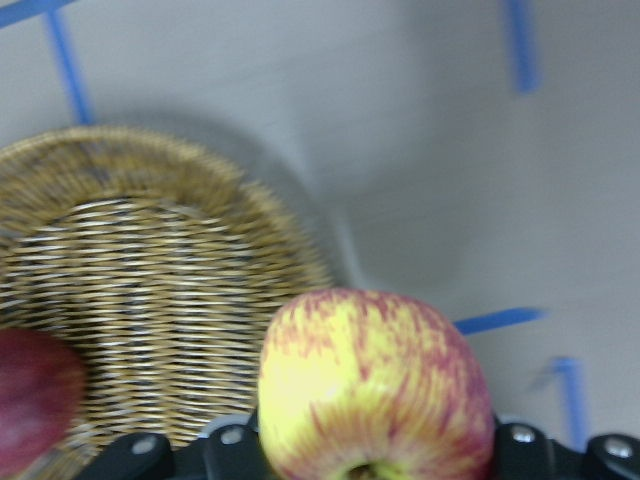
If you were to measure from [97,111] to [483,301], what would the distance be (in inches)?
9.47

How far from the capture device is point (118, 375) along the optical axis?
27.0 cm

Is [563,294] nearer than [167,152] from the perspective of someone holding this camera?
No

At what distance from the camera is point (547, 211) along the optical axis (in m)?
0.25

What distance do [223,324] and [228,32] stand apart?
160 mm

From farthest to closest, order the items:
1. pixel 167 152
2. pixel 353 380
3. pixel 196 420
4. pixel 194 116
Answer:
pixel 196 420, pixel 194 116, pixel 167 152, pixel 353 380

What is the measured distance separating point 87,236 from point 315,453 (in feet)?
0.70

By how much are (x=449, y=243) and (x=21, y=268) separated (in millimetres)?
243

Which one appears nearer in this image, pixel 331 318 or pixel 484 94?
pixel 331 318

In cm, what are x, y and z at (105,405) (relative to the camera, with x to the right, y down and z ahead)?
(-13.0, 9.9, 27.4)

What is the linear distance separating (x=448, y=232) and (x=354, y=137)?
0.07 m

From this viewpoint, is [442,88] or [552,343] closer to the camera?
[442,88]

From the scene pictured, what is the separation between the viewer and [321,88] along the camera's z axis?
0.25 meters

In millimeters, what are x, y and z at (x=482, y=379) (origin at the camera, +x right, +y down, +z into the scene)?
(36, 32, 105)

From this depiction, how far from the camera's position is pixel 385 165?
0.25 meters

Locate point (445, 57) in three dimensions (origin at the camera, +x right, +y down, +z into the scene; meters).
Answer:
(0.063, -0.094, 0.240)

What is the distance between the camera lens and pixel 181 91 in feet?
0.82

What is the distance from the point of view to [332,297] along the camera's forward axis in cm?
11.3

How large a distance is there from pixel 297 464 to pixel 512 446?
50 mm

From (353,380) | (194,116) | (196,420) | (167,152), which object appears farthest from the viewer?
(196,420)

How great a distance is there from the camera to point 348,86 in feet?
0.81

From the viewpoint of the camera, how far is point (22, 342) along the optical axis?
0.23 meters

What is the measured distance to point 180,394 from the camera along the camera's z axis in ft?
0.89
